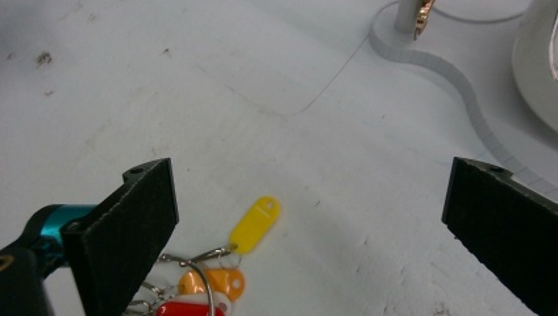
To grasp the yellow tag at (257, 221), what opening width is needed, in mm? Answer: 20 millimeters.
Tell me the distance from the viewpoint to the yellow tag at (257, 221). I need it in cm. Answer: 21.4 centimeters.
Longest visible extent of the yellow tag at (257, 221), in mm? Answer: 47 millimeters.
